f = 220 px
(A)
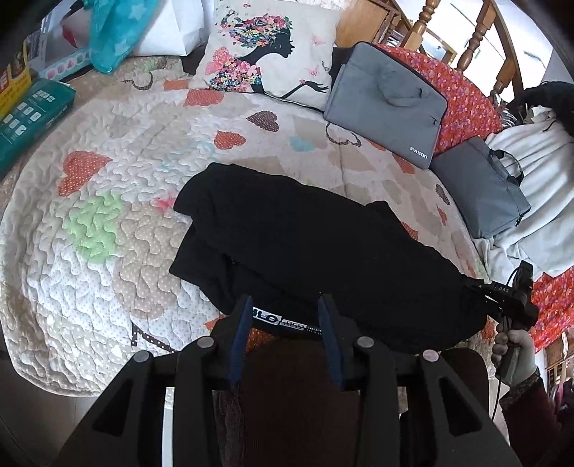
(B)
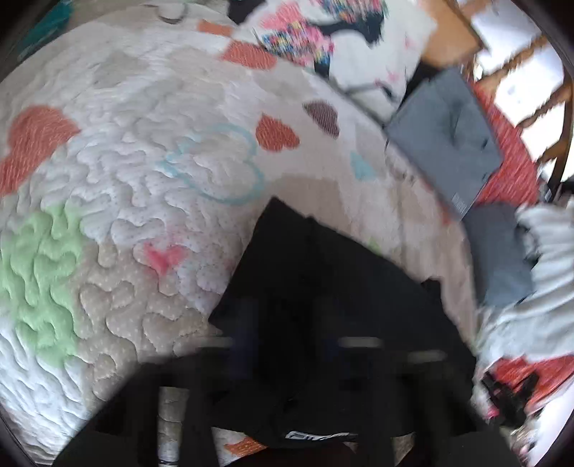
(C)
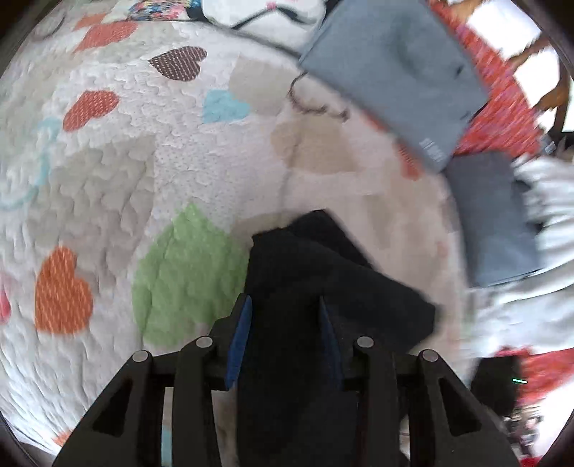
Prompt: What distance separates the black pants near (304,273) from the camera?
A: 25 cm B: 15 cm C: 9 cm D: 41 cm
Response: B: 15 cm

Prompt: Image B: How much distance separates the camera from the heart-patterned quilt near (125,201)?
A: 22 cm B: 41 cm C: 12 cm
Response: C: 12 cm

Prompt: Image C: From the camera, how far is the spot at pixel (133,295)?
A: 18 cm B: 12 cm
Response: B: 12 cm

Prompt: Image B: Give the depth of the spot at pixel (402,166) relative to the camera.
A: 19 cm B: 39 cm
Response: B: 39 cm

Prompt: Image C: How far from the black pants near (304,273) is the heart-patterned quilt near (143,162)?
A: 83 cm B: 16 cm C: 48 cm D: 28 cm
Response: B: 16 cm

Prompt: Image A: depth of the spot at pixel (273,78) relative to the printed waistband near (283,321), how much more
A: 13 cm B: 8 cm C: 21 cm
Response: C: 21 cm

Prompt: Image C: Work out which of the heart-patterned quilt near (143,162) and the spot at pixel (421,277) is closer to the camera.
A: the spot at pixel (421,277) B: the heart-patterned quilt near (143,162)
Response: B: the heart-patterned quilt near (143,162)

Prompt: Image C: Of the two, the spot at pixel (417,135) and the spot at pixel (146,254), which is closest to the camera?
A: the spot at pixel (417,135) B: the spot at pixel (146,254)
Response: B: the spot at pixel (146,254)

